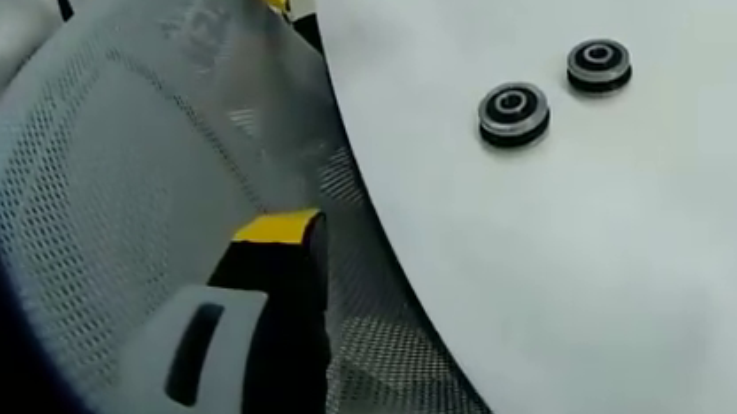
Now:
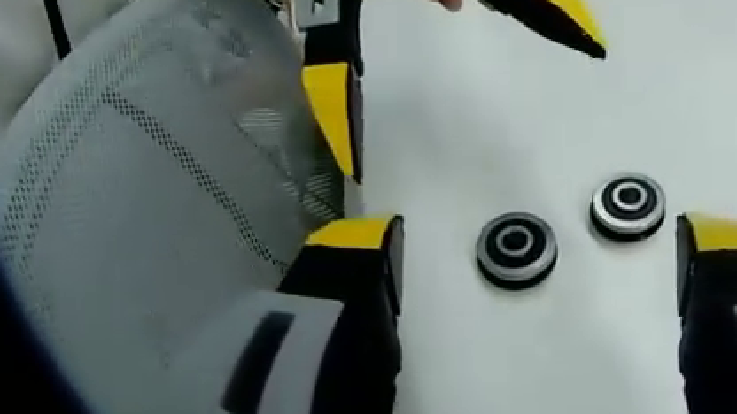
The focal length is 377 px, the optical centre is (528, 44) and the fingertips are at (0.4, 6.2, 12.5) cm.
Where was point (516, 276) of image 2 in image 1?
[517, 129]
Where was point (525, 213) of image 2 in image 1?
[515, 82]
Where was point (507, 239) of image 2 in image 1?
[504, 102]
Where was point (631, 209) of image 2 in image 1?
[601, 62]
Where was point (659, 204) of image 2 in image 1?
[624, 58]
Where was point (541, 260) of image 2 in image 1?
[536, 114]
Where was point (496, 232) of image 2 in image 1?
[494, 99]
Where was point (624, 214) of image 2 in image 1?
[595, 67]
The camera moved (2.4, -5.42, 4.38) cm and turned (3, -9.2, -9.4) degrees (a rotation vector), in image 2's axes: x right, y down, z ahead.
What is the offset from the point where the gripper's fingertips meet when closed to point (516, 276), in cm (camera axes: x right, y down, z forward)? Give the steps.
In image 1: (517, 129)
Lens distortion: too large to triangulate
Estimated depth ≈ 15.7 cm
Right of the camera ≈ -0.6 cm
Down from the camera ≈ 11.2 cm
From the fingertips = (right, down, depth) - fingertips = (-0.6, 11.2, 15.7) - (0.4, 6.2, 12.5) = (-1.0, 5.0, 3.2) cm
Is that point where the fingertips would close? no
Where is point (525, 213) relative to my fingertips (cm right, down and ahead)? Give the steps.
In image 1: (515, 82)
Lens distortion: too large to triangulate
Estimated depth ≈ 19.0 cm
Right of the camera ≈ -0.2 cm
Down from the camera ≈ 9.2 cm
From the fingertips = (right, down, depth) - fingertips = (-0.2, 9.2, 19.0) - (0.4, 6.2, 12.5) = (-0.6, 3.0, 6.5) cm
Is that point where the fingertips would close? no
